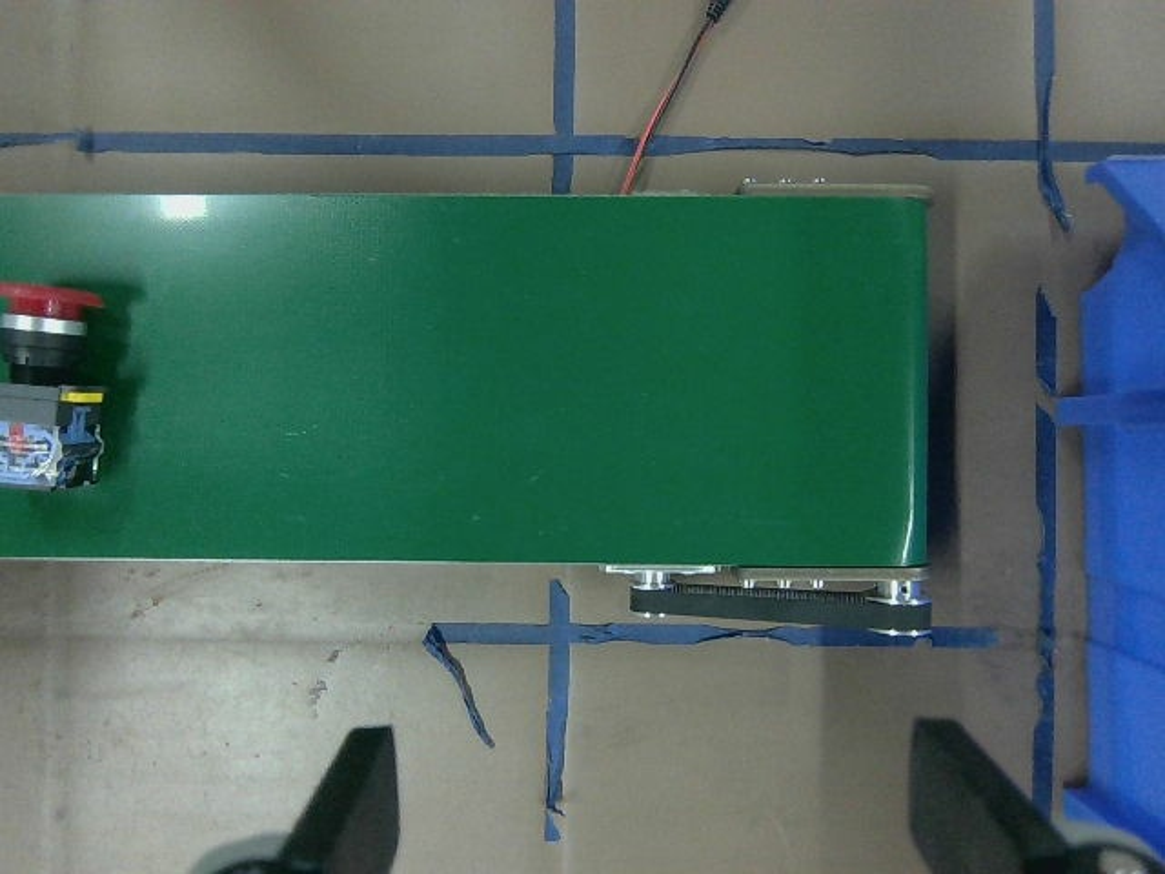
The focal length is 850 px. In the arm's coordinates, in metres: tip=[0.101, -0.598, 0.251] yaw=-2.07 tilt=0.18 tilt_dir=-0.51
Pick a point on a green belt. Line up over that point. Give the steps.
Green belt: pixel (512, 365)
Where the gripper would land: (612, 589)
Error right in the picture: about -0.041 m
Error up in the picture: about 0.101 m
Picture right, in the arm's axes = (cos(yaw), sin(yaw)) = (cos(-2.07), sin(-2.07)) = (-0.479, -0.878)
Picture up, in the arm's axes = (-sin(yaw), cos(yaw)) = (0.878, -0.479)
Move = error right * picture right + error up * picture up = -0.041 * (-0.479, -0.878) + 0.101 * (0.878, -0.479) = (0.108, -0.012) m
New position = tip + move = (0.101, -0.598) + (0.108, -0.012) = (0.209, -0.610) m
Length of the move = sqrt(0.108^2 + (-0.012)^2) = 0.109 m
Lined up to begin with (within 0.02 m)? 0.109 >= 0.02, so no
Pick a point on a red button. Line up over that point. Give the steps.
Red button: pixel (46, 390)
Where the gripper would land: (612, 589)
Error right in the picture: about -0.220 m
Error up in the picture: about 0.092 m
Picture right, in the arm's axes = (cos(yaw), sin(yaw)) = (cos(-2.07), sin(-2.07)) = (-0.479, -0.878)
Picture up, in the arm's axes = (-sin(yaw), cos(yaw)) = (0.878, -0.479)
Move = error right * picture right + error up * picture up = -0.220 * (-0.479, -0.878) + 0.092 * (0.878, -0.479) = (0.186, 0.149) m
New position = tip + move = (0.101, -0.598) + (0.186, 0.149) = (0.287, -0.449) m
Length of the move = sqrt(0.186^2 + 0.149^2) = 0.238 m
Lined up to begin with (within 0.02 m)? 0.238 >= 0.02, so no
